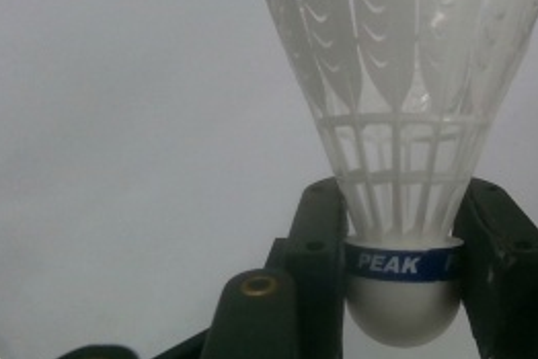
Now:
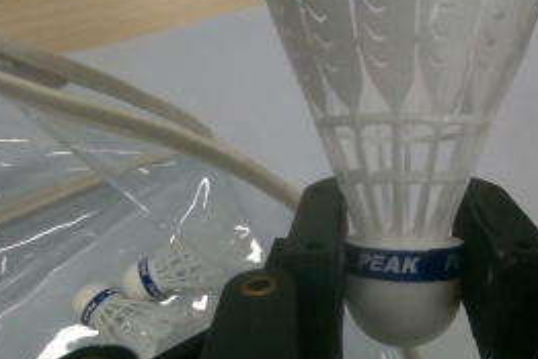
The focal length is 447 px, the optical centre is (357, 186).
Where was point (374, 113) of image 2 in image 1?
moved
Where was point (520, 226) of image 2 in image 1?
on the gripper
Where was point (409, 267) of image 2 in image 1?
moved
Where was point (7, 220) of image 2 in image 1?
out of view
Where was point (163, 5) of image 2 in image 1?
out of view
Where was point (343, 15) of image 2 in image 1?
moved
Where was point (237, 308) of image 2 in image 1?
on the gripper
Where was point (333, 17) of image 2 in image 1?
moved
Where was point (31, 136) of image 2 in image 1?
out of view
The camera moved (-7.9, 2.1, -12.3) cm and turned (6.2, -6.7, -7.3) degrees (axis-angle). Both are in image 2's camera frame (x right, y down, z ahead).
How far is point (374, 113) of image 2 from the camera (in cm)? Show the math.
Match in image 1: it moved, so can't triangulate
Estimated depth ~ 7.6 cm
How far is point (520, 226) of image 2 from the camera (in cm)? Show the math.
Match in image 1: it moves with the camera, so can't triangulate
Estimated depth ~ 8.2 cm
